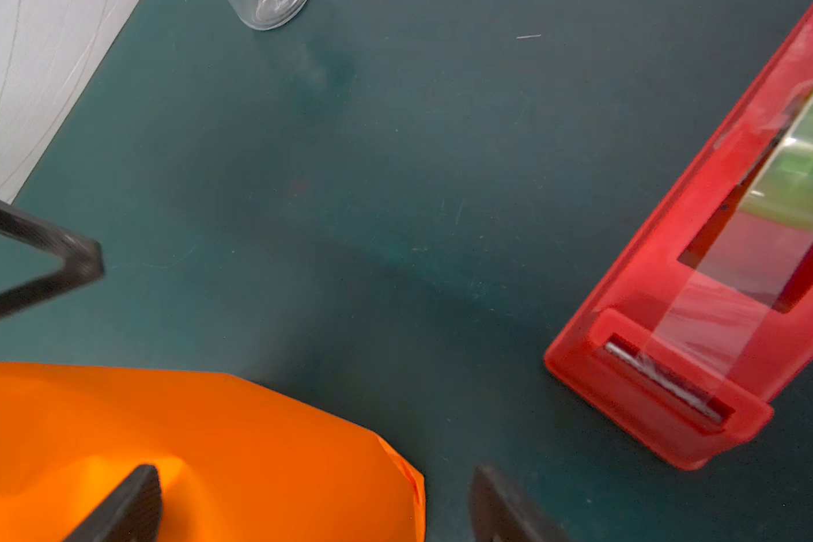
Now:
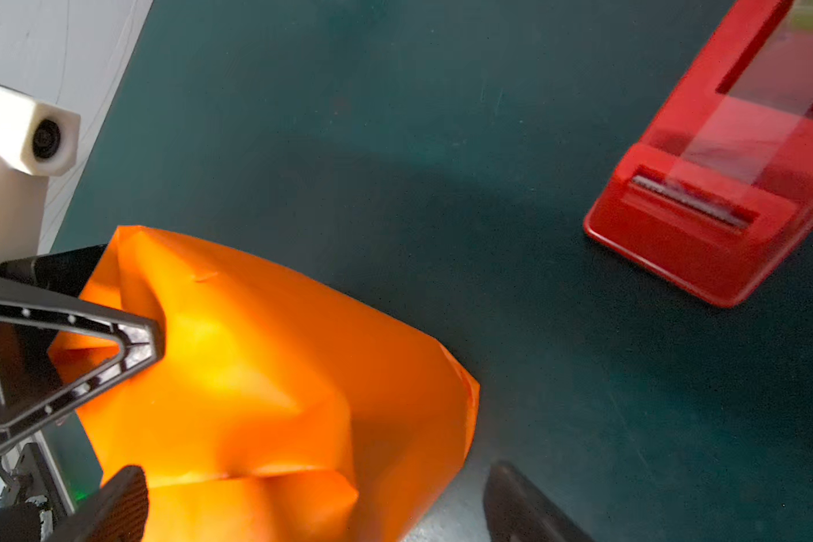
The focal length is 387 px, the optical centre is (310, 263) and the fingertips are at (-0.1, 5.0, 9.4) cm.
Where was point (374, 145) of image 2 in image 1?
[332, 235]
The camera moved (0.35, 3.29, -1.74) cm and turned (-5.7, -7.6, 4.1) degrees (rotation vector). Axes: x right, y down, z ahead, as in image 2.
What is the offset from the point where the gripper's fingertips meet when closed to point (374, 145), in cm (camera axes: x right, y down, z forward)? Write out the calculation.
In image 1: (332, 235)
Lens distortion: small, but non-square pixels can throw off triangulation
Estimated depth ~ 27.6 cm
Right of the camera ~ 4.5 cm
Down from the camera ~ -7.9 cm
Offset = (right, down, depth) - fingertips = (4.5, -7.9, 27.6) - (-0.1, 5.0, 9.4) = (4.6, -12.9, 18.2) cm
If I closed now, would that point be between the fingertips? no
